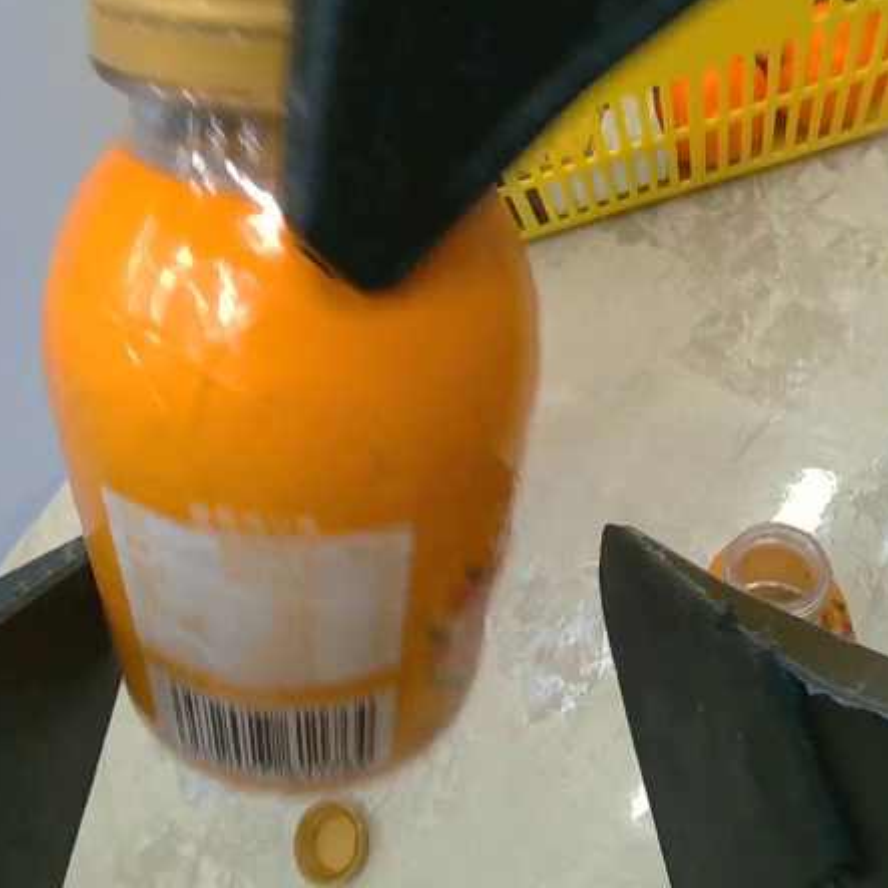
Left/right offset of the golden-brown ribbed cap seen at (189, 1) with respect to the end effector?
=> Left by 1.1cm
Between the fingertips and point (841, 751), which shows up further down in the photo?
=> Point (841, 751)
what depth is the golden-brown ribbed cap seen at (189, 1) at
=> 6.5cm
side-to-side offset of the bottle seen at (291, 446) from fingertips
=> Left by 0.4cm
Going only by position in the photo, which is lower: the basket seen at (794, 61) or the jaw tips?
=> The jaw tips
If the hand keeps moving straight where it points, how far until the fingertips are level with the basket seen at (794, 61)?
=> 37.3cm
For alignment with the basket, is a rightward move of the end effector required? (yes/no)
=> Yes
